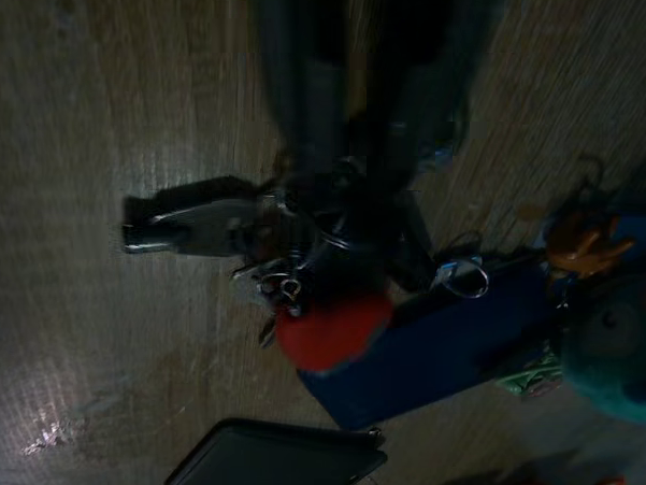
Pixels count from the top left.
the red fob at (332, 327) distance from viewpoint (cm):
13.5
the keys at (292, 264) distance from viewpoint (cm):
12.7
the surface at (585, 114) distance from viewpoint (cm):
13.3
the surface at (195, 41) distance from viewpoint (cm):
9.3
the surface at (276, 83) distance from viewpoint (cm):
8.7
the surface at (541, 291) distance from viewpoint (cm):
17.2
